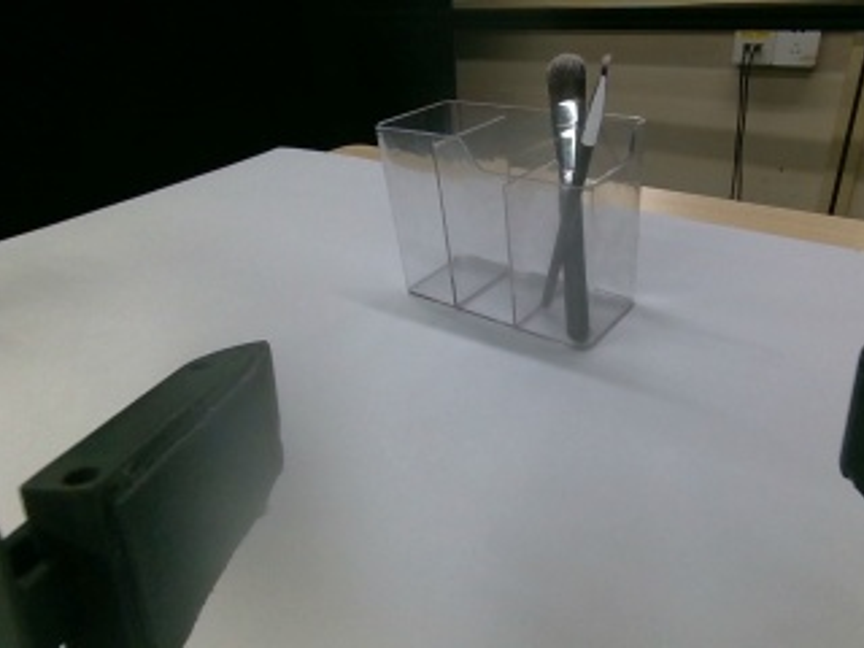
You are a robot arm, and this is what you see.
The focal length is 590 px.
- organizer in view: Yes.
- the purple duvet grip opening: No purple duvet in this image.
